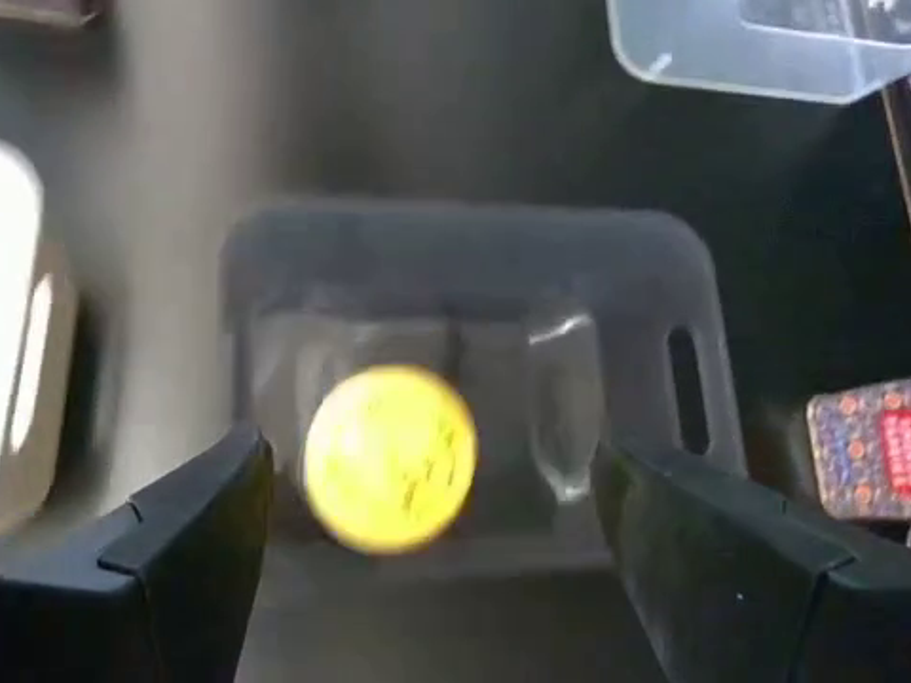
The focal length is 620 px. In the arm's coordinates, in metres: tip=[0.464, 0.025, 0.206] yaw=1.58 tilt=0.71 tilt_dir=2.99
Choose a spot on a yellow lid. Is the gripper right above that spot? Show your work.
Yellow lid: pixel (391, 458)
Spot straight below the gripper: (376, 499)
Gap right in the picture ~ 0.004 m
Gap up in the picture ~ 0.011 m
Picture right, in the arm's axes = (cos(yaw), sin(yaw)) = (cos(1.58), sin(1.58)) = (-0.009, 1.000)
Picture up, in the arm's axes = (-sin(yaw), cos(yaw)) = (-1.000, -0.009)
Move = gap right * picture right + gap up * picture up = 0.004 * (-0.009, 1.000) + 0.011 * (-1.000, -0.009) = (-0.011, 0.004) m
Goal = tip + move = (0.464, 0.025) + (-0.011, 0.004) = (0.453, 0.029) m
Distance to move = sqrt((-0.011)**2 + 0.004**2) = 0.012 m
Lined up (within 0.02 m)? 0.012 < 0.02, so yes
